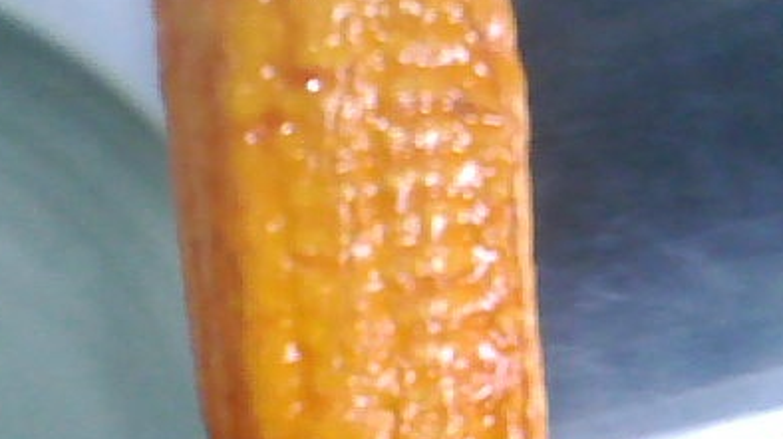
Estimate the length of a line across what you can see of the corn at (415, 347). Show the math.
True size ~ 3.3 cm
Edges: (199, 366), (538, 337)
Apparent size = sqrt((538 - 199)**2 + (366 - 337)**2) = 340 px
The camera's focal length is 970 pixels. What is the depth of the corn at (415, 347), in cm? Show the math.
Distance from the camera = focal length * true size / apparent size = 970 * 3.3 / 340 = 9.4 cm
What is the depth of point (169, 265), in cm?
18.8
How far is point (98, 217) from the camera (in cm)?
18.9
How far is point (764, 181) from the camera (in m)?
0.205
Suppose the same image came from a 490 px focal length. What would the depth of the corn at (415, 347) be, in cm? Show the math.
Distance from the camera = focal length * true size / apparent size = 490 * 3.3 / 340 = 4.8 cm
